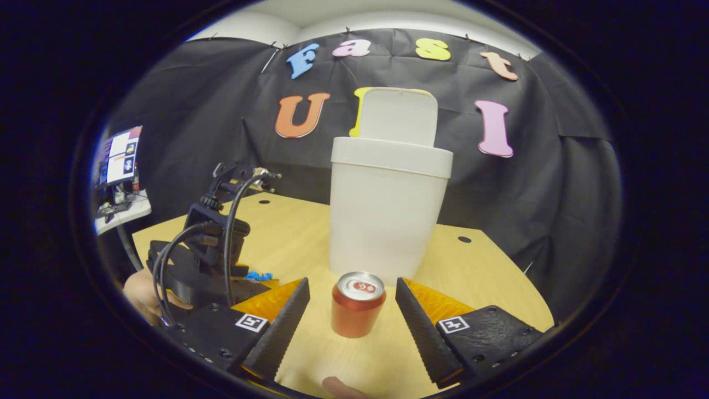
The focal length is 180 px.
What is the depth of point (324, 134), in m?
0.768
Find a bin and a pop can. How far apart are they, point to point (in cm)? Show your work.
Bin: pixel (388, 208), depth ≈ 27.6 cm
Pop can: pixel (358, 303), depth ≈ 16.0 cm
Gap in the image plane ≈ 12.3 cm
Depth gap = 27.6 − 16.0 = 11.6 cm
Straight-line distance = √(gap in the image plane² + depth gap²) = √(12.3² + 11.6²) = 16.9 cm
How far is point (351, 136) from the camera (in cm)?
73.9
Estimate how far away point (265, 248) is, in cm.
40.3
